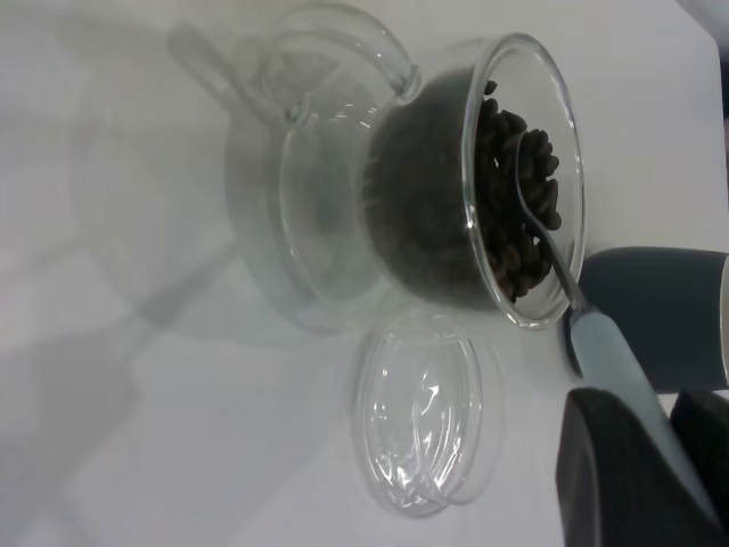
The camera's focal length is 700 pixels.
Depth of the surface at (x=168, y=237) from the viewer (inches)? 8.0 inches
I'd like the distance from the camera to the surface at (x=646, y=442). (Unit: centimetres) 10.5 centimetres
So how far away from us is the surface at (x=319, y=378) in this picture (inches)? 10.0 inches
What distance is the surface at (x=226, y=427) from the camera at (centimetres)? 22.0 centimetres
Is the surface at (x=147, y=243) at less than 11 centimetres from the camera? no
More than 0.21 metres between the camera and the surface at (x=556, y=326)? yes
